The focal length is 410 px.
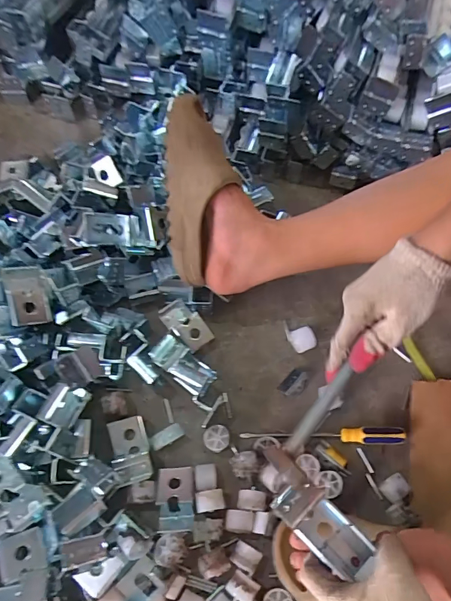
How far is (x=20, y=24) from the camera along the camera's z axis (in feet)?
2.587

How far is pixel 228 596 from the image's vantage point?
448 mm

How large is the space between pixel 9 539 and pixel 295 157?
2.312 feet

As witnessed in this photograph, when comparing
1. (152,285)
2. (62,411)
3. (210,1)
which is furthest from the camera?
(210,1)

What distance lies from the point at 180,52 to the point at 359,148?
1.210 ft

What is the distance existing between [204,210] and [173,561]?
446 millimetres

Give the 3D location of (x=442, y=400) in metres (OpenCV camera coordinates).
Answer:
(0.315, 0.146, 0.558)

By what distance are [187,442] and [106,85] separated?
2.173 feet

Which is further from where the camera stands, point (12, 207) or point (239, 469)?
point (12, 207)

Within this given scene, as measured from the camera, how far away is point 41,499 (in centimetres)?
48.3

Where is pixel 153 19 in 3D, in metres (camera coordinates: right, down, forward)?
(-0.113, -0.454, 0.759)

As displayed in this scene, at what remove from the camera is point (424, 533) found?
0.418m

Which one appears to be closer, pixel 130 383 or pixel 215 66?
pixel 130 383

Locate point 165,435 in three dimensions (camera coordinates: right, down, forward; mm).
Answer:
(-82, 188, 559)

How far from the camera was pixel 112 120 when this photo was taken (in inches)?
33.68

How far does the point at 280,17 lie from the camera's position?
71.4cm

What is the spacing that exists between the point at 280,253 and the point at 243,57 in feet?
1.407

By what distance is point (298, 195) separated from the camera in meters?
0.778

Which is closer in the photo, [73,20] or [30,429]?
[30,429]

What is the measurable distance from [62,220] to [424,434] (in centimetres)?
63.2

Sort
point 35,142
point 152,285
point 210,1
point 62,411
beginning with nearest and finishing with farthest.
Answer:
1. point 62,411
2. point 152,285
3. point 210,1
4. point 35,142

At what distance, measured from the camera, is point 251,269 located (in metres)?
0.570

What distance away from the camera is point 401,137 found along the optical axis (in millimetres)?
653
